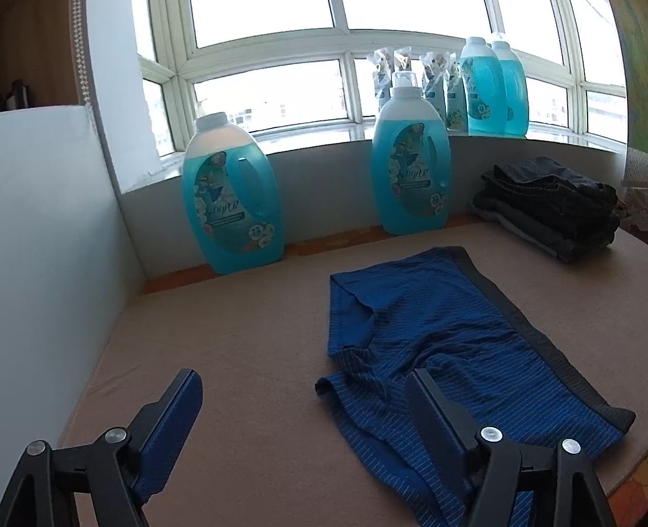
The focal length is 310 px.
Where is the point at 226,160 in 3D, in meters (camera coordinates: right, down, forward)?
(-0.153, -0.167, 0.456)

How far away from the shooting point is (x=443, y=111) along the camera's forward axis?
69.0cm

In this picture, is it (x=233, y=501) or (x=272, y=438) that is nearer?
(x=233, y=501)

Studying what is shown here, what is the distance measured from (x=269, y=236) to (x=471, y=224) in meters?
0.407

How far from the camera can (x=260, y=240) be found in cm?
52.3

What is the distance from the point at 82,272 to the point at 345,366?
397 mm

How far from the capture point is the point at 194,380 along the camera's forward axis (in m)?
0.097

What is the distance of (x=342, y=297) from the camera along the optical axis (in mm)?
400

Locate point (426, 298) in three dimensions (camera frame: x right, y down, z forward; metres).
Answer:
(0.130, 0.042, 0.371)

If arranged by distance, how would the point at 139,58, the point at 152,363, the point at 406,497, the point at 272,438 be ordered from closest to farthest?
the point at 406,497 < the point at 272,438 < the point at 152,363 < the point at 139,58

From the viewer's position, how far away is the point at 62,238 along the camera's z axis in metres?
0.314

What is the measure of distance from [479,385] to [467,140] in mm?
536

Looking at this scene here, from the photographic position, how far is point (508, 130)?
2.229 ft

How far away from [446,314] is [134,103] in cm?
78.6

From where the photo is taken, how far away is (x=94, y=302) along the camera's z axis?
14.70 inches

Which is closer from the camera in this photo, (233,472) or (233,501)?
(233,501)

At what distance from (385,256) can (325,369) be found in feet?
0.840

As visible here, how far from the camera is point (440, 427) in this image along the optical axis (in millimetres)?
76

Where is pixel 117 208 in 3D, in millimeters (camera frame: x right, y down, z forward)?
(-393, -115, 488)

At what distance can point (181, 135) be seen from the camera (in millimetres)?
1074

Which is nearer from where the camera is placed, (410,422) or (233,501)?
(233,501)

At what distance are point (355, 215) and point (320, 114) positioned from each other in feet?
2.754

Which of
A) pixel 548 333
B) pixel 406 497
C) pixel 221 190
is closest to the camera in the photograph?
pixel 406 497
